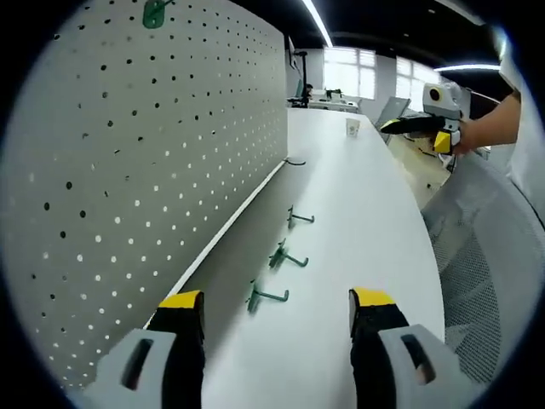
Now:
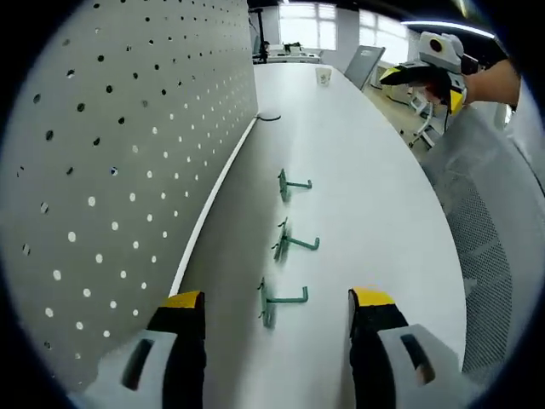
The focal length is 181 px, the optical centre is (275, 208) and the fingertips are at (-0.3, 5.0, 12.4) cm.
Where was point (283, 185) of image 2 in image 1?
[290, 216]
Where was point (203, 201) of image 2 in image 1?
[216, 229]
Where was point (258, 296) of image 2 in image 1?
[250, 288]
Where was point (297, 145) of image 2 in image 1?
[314, 187]
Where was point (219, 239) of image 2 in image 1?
[224, 256]
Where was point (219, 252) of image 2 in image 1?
[222, 264]
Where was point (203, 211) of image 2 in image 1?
[214, 238]
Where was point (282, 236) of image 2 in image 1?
[279, 251]
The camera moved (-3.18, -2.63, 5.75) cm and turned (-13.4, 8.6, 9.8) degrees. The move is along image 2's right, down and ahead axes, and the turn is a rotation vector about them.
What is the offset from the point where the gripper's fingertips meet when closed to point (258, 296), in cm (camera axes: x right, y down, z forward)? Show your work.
In image 1: (250, 288)
Lens distortion: small
With the camera's turn undone = (250, 288) rotated by (13.4, -8.6, -9.8) degrees = (234, 248)
Shift in y = 248 - 296 = -48 px
Pixels from centre = 248 - 208 = 40 px
Depth = (focal length * move down - pixels from centre * move ahead) / shift = (181 * (-2.63) - 40 * 5.75) / (-48) = (-476.03 - 230) / (-48) = -706.03 / (-48) = 14.7 cm
Right of the camera ~ -1.5 cm
Down from the camera ~ 7.8 cm
Offset = (right, down, depth) - fingertips = (-1.5, 7.8, 14.7) - (-0.3, 5.0, 12.4) = (-1.2, 2.8, 2.3) cm
Between the fingers? no
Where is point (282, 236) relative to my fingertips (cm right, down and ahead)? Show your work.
In image 1: (279, 251)
Lens distortion: small
With the camera's turn undone = (279, 251) rotated by (13.4, -8.6, -9.8) degrees = (256, 209)
Shift in y = 209 - 236 = -27 px
Pixels from centre = 209 - 208 = 1 px
Depth = (focal length * move down - pixels from centre * move ahead) / shift = (181 * (-2.63) - 1 * 5.75) / (-27) = (-476.03 - 5.75) / (-27) = -481.78 / (-27) = 17.8 cm
Right of the camera = (x - centre x) * depth / focal length = (282 - 275) * 17.8 / 181 = 0.7 cm
Down from the camera = (y - centre y) * depth / focal length = (236 - 208) * 17.8 / 181 = 2.8 cm
Offset = (right, down, depth) - fingertips = (0.7, 2.8, 17.8) - (-0.3, 5.0, 12.4) = (1.0, -2.2, 5.4) cm
Between the fingers? no
